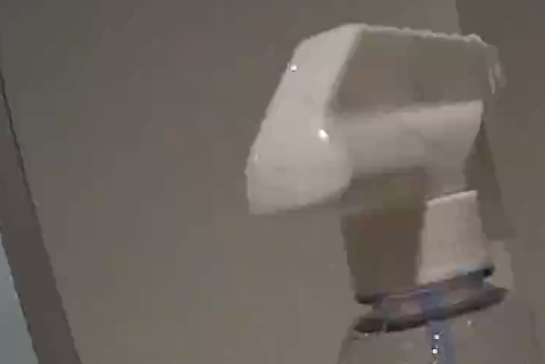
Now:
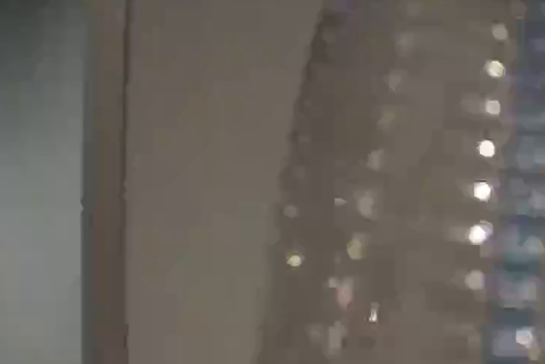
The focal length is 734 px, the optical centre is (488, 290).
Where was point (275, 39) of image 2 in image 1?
[150, 81]
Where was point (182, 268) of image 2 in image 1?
[121, 294]
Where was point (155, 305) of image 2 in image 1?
[106, 330]
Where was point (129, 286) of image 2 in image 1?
[79, 319]
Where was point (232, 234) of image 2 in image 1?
[156, 255]
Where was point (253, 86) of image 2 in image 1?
[141, 126]
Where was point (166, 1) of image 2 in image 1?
[43, 67]
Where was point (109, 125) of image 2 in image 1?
[22, 187]
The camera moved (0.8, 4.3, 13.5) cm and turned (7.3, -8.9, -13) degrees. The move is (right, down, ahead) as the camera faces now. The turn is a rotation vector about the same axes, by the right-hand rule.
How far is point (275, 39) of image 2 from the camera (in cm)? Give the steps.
In image 1: (150, 81)
Lens distortion: too large to triangulate
Estimated depth ≈ 58.8 cm
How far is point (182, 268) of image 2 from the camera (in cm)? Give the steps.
In image 1: (121, 294)
Lens distortion: too large to triangulate
Estimated depth ≈ 59.5 cm
